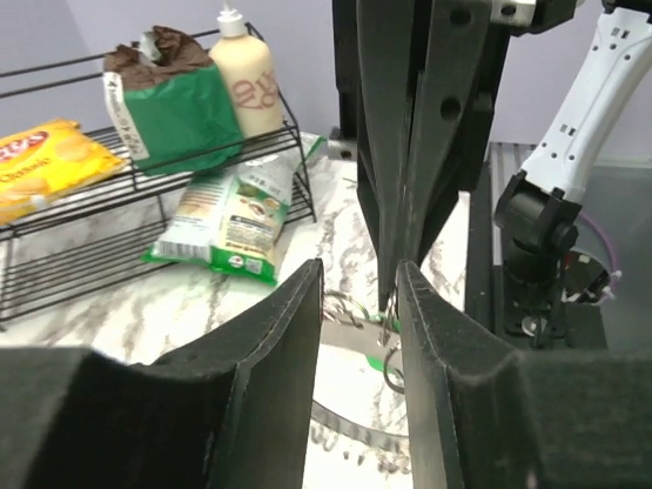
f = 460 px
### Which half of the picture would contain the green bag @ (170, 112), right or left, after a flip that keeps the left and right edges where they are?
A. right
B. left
B

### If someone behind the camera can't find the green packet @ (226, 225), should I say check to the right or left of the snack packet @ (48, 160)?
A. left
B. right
B

